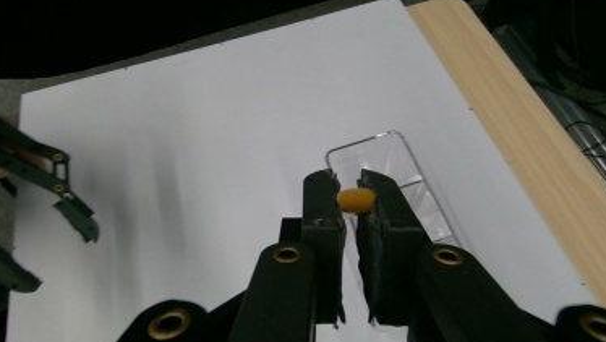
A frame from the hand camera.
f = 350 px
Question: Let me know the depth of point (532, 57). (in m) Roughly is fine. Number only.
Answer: 1.36

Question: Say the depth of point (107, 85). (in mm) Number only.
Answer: 440

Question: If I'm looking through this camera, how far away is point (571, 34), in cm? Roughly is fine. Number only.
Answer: 125

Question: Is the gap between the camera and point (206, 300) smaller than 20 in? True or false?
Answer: true

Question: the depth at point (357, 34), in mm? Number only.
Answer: 454

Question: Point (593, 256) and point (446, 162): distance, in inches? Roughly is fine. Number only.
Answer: 7

